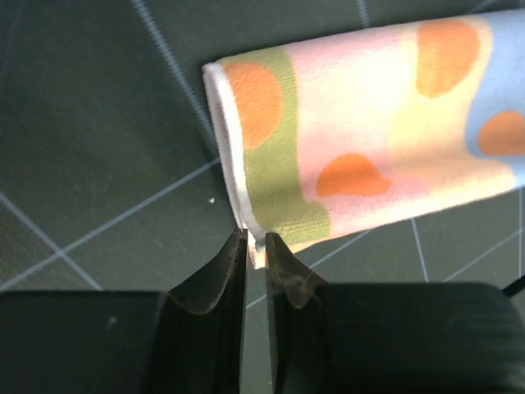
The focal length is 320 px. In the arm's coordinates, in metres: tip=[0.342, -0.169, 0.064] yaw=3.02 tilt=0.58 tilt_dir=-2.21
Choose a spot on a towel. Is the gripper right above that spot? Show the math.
Towel: at (353, 131)
Going straight down, the gripper lands at: (243, 219)
Error right in the picture ≈ 0.067 m
Error up in the picture ≈ 0.040 m
Picture right, in the arm's axes = (cos(yaw), sin(yaw)) = (cos(3.02), sin(3.02)) = (-0.993, 0.121)
Picture up, in the arm's axes = (-sin(yaw), cos(yaw)) = (-0.121, -0.993)
Move = error right × picture right + error up × picture up = 0.067 × (-0.993, 0.121) + 0.040 × (-0.121, -0.993) = (-0.071, -0.032) m
Target = tip + move = (0.342, -0.169) + (-0.071, -0.032) = (0.271, -0.201) m
Distance to move = √((-0.071)² + (-0.032)²) = 0.078 m
Lined up (within 0.02 m)? 0.078 ≥ 0.02, so no
